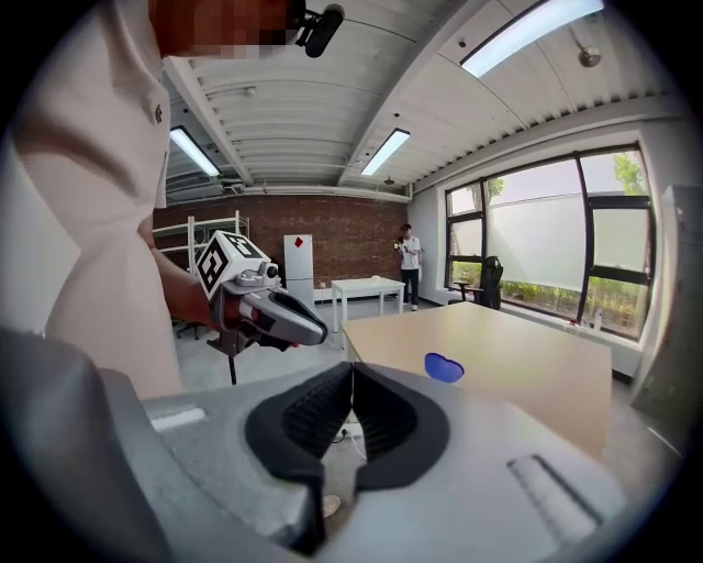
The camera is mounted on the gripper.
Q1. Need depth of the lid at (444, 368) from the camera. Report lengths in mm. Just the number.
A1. 395

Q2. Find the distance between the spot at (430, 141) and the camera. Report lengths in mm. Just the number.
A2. 2074

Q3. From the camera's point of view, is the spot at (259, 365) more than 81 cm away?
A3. yep

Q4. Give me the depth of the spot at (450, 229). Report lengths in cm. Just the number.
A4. 345.2

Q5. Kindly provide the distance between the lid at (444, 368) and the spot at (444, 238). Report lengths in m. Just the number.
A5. 3.871

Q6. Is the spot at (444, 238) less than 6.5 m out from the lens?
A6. yep

